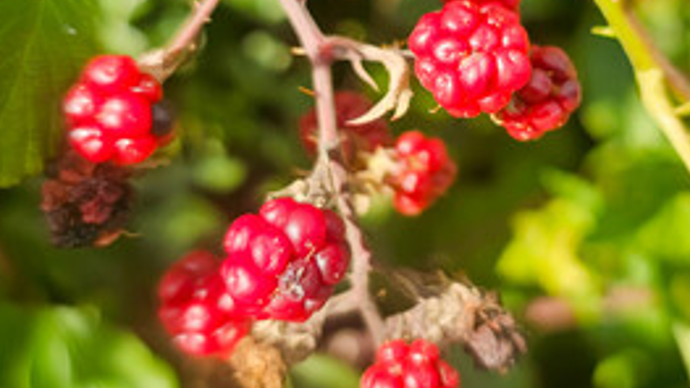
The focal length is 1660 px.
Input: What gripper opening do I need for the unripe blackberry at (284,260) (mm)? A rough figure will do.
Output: 12 mm
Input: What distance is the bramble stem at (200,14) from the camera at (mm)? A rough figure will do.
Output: 187 mm
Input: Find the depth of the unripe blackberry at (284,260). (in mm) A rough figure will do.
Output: 174 mm
